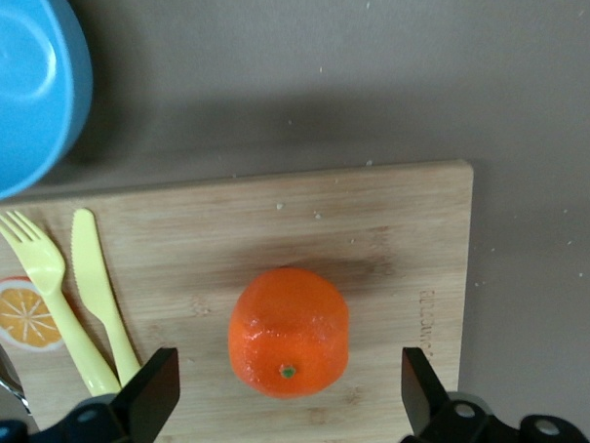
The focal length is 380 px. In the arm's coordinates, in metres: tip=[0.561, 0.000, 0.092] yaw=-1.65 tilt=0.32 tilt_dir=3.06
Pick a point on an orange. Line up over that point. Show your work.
Orange: at (290, 330)
Spot straight below the gripper: (296, 294)
Error right in the image ~ -0.003 m
Error up in the image ~ -0.011 m
Image right, in the arm's axes = (cos(yaw), sin(yaw)) = (cos(-1.65), sin(-1.65)) = (-0.079, -0.997)
Image up, in the arm's axes = (-sin(yaw), cos(yaw)) = (0.997, -0.079)
Move = error right * image right + error up * image up = -0.003 * (-0.079, -0.997) + (-0.011) * (0.997, -0.079) = (-0.011, 0.004) m
Goal = tip + move = (0.561, 0.000) + (-0.011, 0.004) = (0.550, 0.004) m
Length of the move = sqrt((-0.011)**2 + 0.004**2) = 0.012 m
Lined up already (within 0.02 m)? 0.012 < 0.02, so yes
